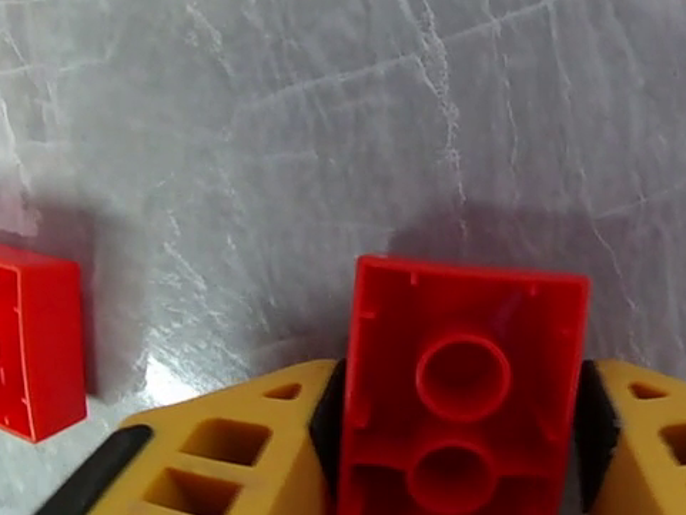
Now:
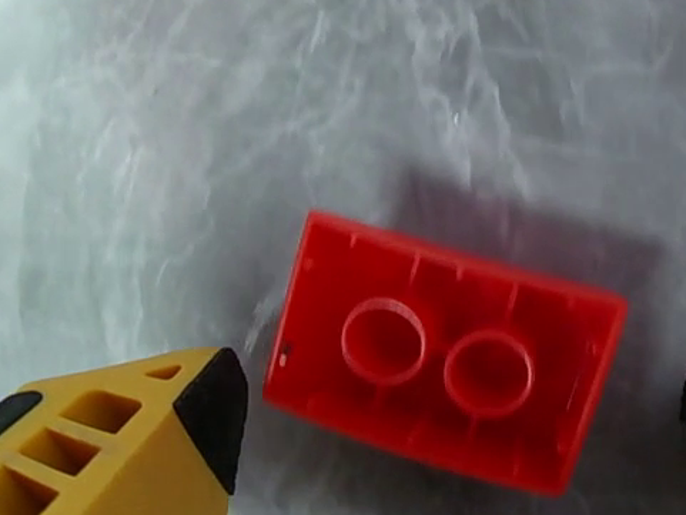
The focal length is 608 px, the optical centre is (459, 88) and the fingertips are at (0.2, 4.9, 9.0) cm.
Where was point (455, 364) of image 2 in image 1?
out of view
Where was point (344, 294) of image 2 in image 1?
out of view
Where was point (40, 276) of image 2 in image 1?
out of view
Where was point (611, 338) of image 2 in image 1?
[19, 300]
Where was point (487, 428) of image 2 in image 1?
out of view
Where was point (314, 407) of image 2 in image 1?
out of view
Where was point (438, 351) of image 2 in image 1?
out of view
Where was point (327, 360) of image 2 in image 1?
out of view
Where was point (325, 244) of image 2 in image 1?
out of view
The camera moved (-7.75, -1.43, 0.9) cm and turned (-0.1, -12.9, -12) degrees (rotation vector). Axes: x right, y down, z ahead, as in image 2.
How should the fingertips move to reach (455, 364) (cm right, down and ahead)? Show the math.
Match in image 1: out of view, so can't triangulate
Depth by eye ≈ 8.0 cm
Right of the camera ≈ -0.1 cm
Down from the camera ≈ 3.9 cm
From the fingertips = (right, down, depth) − fingertips = (-0.1, 3.9, 8.0) − (0.2, 4.9, 9.0) = (-0.3, -1.0, -1.0) cm
Would closing now pinch that exact spot? maybe
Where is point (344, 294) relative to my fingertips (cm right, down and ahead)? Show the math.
Match in image 1: out of view, so can't triangulate
Depth by eye ≈ 8.3 cm
Right of the camera ≈ -1.7 cm
Down from the camera ≈ 3.0 cm
From the fingertips = (right, down, depth) − fingertips = (-1.7, 3.0, 8.3) − (0.2, 4.9, 9.0) = (-1.9, -1.9, -0.7) cm
Would closing now pinch that exact spot? no
